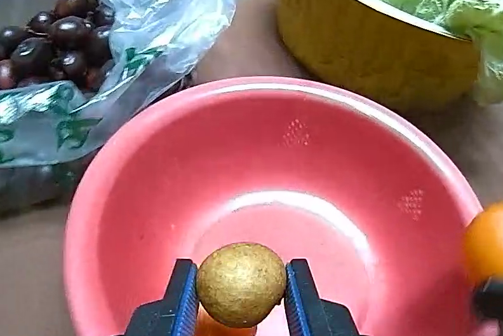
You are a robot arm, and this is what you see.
Is the brown fruit near (x=243, y=280) sitting left or right of the plastic bag near (x=17, y=151) in the photo?
Right.

With respect to the camera, is the yellow tub near (x=359, y=44) moved farther or closer when it's brought to the plastic bag near (x=17, y=151)?
Closer.

For the plastic bag near (x=17, y=151) to reach the brown fruit near (x=243, y=280), which vertical direction in the image does it need to move?
Down.

